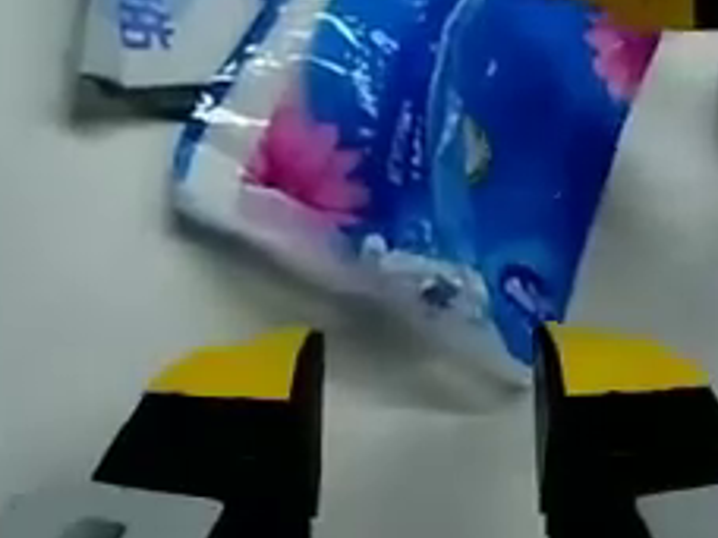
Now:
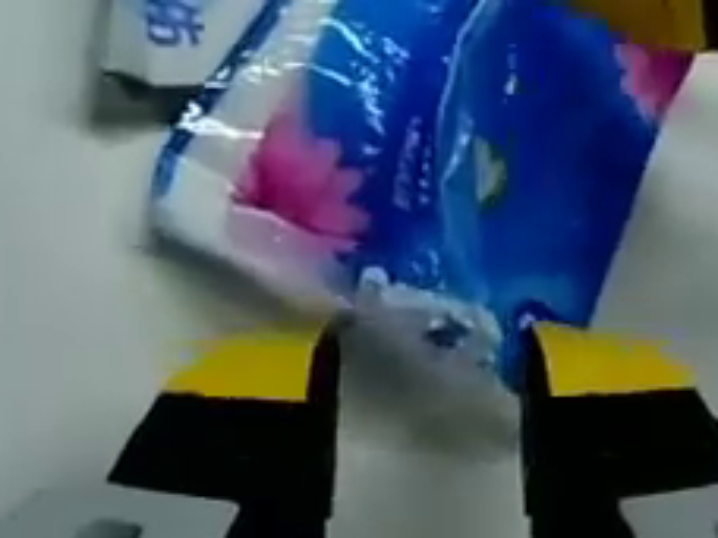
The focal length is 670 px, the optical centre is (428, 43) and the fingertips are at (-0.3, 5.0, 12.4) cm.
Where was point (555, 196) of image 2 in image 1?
[535, 172]
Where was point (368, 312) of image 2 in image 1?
[368, 277]
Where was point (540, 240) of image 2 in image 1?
[523, 211]
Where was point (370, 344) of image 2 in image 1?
[368, 305]
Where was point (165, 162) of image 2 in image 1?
[183, 149]
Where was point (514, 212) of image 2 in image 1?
[499, 185]
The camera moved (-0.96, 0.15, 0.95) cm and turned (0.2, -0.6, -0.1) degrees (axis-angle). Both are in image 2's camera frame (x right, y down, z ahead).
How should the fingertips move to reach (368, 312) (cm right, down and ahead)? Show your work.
Match in image 1: (368, 277)
Lens distortion: too large to triangulate
Depth ≈ 12.6 cm
Right of the camera ≈ -1.2 cm
Down from the camera ≈ 5.4 cm
From the fingertips = (right, down, depth) - fingertips = (-1.2, 5.4, 12.6) - (-0.3, 5.0, 12.4) = (-0.9, 0.4, 0.2) cm
Would closing now pinch that exact spot? yes
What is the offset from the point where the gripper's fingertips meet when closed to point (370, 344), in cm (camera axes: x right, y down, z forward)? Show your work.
Match in image 1: (368, 305)
Lens distortion: too large to triangulate
Depth ≈ 13.6 cm
Right of the camera ≈ -1.3 cm
Down from the camera ≈ 6.6 cm
From the fingertips = (right, down, depth) - fingertips = (-1.3, 6.6, 13.6) - (-0.3, 5.0, 12.4) = (-1.0, 1.6, 1.2) cm
Would closing now pinch that exact spot? maybe
